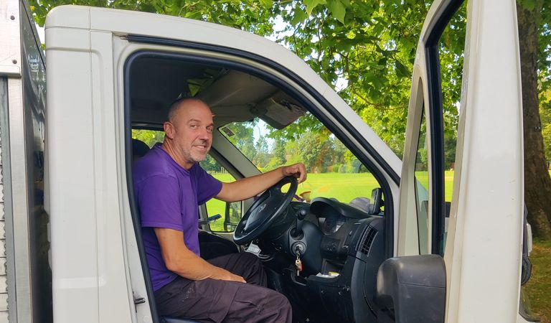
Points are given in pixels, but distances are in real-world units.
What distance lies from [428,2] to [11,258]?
421cm

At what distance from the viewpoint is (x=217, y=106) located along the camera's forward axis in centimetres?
318

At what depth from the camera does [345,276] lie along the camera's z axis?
92.5 inches

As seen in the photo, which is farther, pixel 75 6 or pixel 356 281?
pixel 356 281

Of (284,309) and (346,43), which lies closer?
(284,309)

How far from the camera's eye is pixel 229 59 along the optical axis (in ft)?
5.98

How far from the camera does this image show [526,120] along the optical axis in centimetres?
129

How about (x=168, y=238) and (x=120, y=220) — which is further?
(x=168, y=238)

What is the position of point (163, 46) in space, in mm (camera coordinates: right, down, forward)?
(-365, -377, 1683)

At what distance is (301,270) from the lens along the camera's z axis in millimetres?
2699

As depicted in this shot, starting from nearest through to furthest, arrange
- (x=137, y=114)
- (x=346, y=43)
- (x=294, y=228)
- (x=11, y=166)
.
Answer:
(x=11, y=166) < (x=294, y=228) < (x=137, y=114) < (x=346, y=43)

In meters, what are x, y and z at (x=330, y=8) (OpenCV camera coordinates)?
(0.34, -0.95, 3.21)

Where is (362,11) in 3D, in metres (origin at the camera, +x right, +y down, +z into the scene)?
(0.77, -1.32, 4.53)

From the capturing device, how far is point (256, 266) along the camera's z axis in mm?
2791

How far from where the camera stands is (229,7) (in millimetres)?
5684

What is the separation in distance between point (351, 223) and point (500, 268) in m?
1.24

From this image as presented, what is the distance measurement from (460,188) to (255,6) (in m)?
4.20

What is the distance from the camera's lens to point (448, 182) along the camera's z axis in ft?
5.19

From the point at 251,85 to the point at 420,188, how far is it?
111cm

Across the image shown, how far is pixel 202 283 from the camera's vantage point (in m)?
2.06

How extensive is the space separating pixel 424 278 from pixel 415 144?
84cm

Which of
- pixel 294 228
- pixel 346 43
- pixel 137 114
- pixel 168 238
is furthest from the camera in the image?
pixel 346 43

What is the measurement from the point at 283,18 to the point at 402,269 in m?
5.16
